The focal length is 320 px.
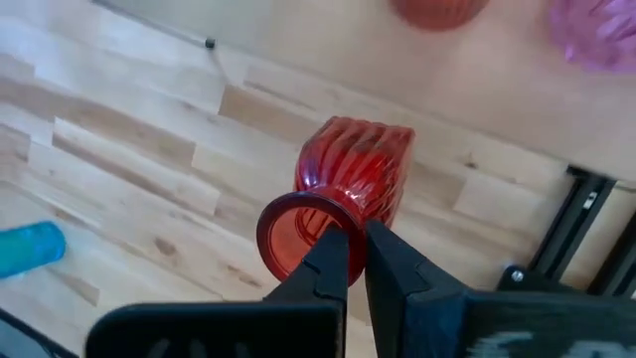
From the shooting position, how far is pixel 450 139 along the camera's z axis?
323 mm

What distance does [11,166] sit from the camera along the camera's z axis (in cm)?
49.1

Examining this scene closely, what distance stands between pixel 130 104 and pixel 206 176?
5.58 inches

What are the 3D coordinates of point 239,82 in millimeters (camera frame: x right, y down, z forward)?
(-98, -112, 373)

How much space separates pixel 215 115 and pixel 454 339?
388 millimetres

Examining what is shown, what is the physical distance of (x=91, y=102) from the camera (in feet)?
1.424

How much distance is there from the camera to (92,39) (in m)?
0.419

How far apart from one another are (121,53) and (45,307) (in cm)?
43.1

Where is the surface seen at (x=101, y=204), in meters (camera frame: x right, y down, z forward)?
(-0.318, 0.037, 0.455)

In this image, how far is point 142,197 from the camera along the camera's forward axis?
43.4cm

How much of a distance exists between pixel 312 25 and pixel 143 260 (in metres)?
0.410

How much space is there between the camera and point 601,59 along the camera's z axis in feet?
0.481

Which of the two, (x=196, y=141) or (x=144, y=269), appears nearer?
(x=196, y=141)

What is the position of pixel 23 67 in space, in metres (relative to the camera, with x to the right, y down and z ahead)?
(-0.431, -0.159, 0.456)

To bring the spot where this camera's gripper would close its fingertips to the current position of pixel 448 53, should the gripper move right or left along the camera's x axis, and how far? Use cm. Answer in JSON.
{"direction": "right", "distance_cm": 5.9}

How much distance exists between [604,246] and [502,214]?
0.088m

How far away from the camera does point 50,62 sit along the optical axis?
443 millimetres

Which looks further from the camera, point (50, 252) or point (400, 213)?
point (50, 252)

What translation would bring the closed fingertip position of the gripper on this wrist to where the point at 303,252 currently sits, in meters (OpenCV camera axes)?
(-0.018, 0.007, 0.002)

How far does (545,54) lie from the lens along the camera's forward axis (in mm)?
168

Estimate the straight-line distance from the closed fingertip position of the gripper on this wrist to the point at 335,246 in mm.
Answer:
27

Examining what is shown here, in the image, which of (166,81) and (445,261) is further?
(166,81)

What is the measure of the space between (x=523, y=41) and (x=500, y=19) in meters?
0.017

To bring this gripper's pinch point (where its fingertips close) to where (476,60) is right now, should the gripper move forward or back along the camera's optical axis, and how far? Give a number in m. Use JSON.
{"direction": "forward", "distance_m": 0.067}

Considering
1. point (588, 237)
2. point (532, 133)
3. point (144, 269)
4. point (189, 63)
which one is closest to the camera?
point (532, 133)

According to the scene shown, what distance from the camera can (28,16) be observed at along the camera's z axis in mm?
440

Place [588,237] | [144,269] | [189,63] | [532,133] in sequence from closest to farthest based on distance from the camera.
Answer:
[532,133], [588,237], [189,63], [144,269]
